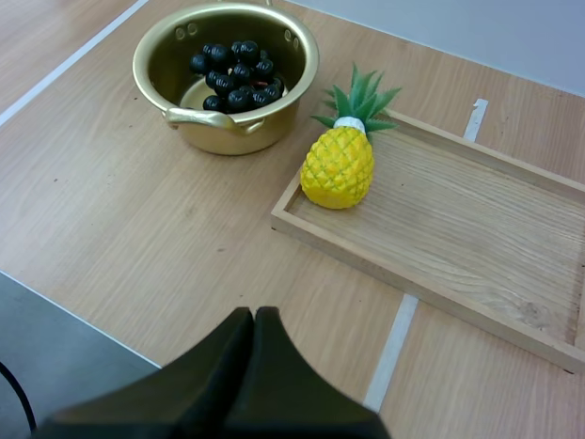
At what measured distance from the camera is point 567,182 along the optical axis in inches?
12.73

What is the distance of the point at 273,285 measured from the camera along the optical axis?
11.79 inches

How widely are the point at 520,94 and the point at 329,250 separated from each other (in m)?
0.300

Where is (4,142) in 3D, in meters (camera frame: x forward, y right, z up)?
(0.369, -0.291, 0.078)

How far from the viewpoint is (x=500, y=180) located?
0.339 metres

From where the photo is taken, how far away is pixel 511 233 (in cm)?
31.4

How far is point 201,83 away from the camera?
401 millimetres

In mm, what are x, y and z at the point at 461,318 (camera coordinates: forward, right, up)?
(284, 133, -78)

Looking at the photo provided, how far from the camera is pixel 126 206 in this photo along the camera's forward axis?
334 mm

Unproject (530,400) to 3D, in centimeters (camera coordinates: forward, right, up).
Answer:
(25.8, 17.3, -13.2)

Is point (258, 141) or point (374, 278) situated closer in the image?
point (374, 278)

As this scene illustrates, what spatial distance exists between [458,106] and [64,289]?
42.3cm

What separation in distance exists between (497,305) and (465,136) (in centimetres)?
18.1

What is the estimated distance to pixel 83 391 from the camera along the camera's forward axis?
26.1cm

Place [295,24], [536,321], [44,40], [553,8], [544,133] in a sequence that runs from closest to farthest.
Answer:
[536,321] < [295,24] < [544,133] < [553,8] < [44,40]

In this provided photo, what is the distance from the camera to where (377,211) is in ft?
1.060

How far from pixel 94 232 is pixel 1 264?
7.7 cm

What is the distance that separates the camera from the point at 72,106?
39.3cm

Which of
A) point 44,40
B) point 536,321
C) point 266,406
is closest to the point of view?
point 266,406

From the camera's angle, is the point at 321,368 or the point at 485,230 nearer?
the point at 321,368

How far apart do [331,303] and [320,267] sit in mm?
32

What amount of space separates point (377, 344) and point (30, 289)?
28.3 centimetres
